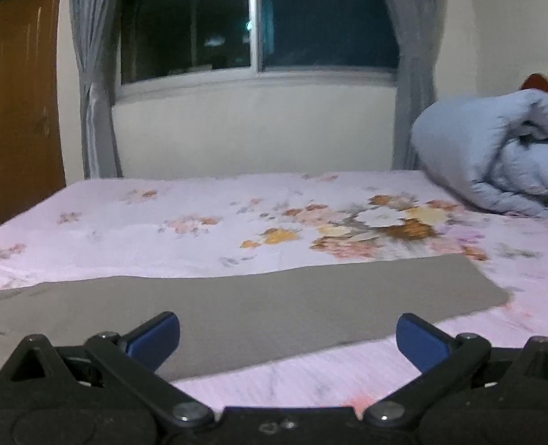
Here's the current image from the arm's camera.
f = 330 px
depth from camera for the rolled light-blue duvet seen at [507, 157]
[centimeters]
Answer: about 64.1 cm
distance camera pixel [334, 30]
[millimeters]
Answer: about 1542 mm
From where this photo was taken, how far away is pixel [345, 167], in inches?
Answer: about 66.5 in
